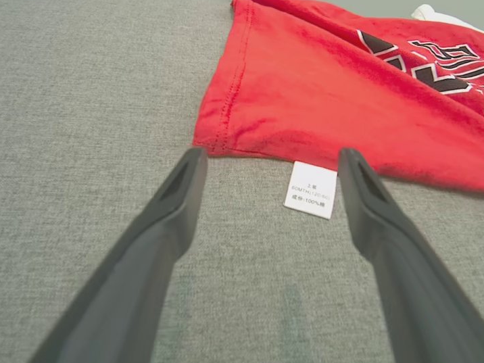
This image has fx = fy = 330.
Planning a pinch grasp on the white care label: how wide is it? (Unit: centimeters)
roughly 2.6 centimetres
I need to know which of the white care label and the garment @ (459, 111) is farther from the camera.
the garment
The white care label @ (314, 180) to the garment @ (459, 111), how far? (Unit: centimeters)
roughly 14.1 centimetres
